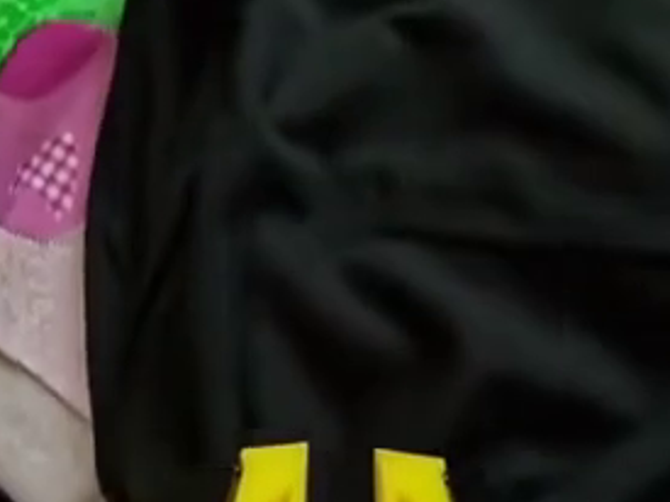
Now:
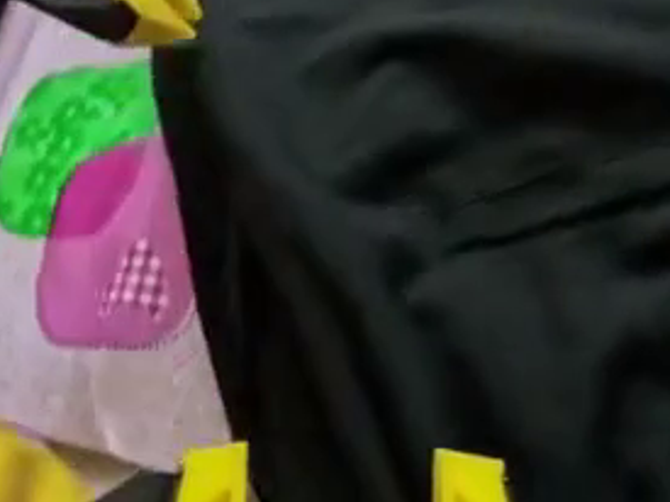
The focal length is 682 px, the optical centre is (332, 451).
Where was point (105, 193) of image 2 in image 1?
[56, 64]
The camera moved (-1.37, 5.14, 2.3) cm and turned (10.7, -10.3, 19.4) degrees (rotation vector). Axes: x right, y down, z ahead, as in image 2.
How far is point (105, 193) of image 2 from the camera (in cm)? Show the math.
Same point in image 1: (56, 64)
Lens distortion: too large to triangulate
Estimated depth ~ 36.6 cm
